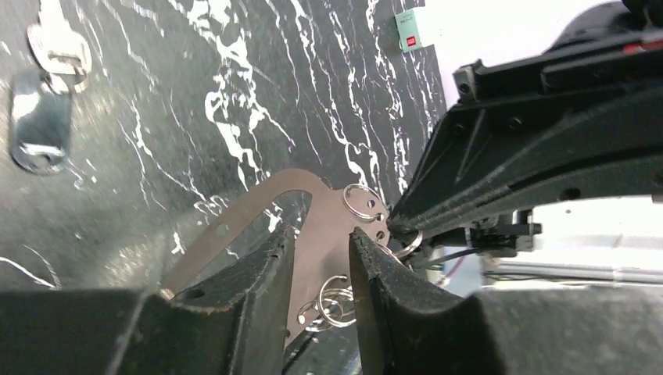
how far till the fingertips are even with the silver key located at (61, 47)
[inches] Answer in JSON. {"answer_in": 3.1}
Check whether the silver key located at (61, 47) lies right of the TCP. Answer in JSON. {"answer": false}
